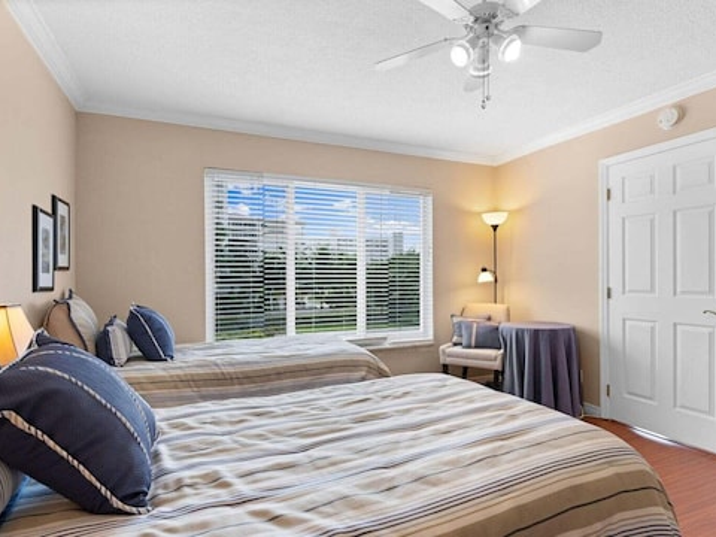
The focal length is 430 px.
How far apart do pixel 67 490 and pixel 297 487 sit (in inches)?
19.8

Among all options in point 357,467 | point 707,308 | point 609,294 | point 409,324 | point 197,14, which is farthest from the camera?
point 409,324

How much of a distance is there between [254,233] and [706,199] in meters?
3.53

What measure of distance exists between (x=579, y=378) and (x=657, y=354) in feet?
2.18

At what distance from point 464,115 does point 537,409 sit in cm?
279

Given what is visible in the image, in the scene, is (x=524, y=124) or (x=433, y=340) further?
(x=433, y=340)

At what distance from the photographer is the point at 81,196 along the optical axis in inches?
134

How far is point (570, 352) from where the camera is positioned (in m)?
3.78

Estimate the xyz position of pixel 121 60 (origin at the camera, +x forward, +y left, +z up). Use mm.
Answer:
(2724, 1497, 1316)

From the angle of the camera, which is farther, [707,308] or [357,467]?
[707,308]

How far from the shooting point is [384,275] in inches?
181

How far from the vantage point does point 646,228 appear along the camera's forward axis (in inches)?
136

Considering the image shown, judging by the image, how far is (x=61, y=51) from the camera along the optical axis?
2.60 meters

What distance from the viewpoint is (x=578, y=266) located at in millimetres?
4001

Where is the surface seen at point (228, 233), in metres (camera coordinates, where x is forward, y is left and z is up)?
(3.88, 1.16, 0.31)

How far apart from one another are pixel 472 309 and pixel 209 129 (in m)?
3.20

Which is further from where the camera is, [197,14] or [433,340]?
[433,340]

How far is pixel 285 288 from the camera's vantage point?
410cm

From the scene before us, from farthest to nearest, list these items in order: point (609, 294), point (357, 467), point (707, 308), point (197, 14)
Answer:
point (609, 294)
point (707, 308)
point (197, 14)
point (357, 467)

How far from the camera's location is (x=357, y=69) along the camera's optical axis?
9.35ft

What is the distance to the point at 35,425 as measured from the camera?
35.2 inches

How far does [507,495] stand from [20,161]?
2643 millimetres

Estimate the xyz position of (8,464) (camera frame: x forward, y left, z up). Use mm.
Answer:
(904, 737, -413)
